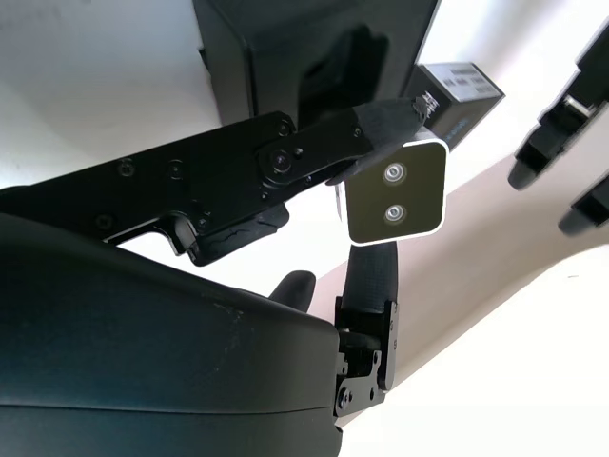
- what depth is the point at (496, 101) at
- 30.0 centimetres
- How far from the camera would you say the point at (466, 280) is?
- 99.5 centimetres
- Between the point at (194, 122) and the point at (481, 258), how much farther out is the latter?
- 83.4 centimetres
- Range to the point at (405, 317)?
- 96.8 centimetres
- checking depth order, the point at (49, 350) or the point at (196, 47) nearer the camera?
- The point at (49, 350)
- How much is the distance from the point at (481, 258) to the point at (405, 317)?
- 26.7 centimetres
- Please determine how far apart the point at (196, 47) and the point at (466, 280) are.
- 98.8 centimetres
